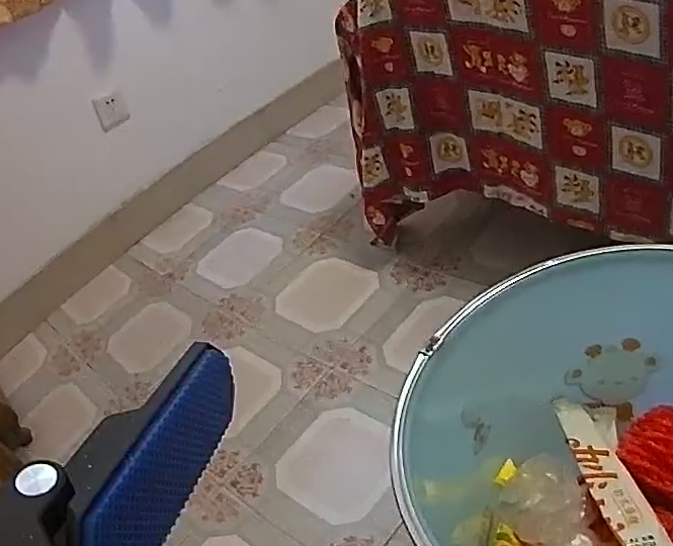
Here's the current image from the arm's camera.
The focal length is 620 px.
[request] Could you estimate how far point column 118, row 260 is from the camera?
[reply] 165.4 cm
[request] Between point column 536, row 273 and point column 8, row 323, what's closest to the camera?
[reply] point column 536, row 273
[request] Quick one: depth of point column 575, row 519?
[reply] 30.0 cm
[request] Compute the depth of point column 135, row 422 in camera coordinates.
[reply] 9.2 cm
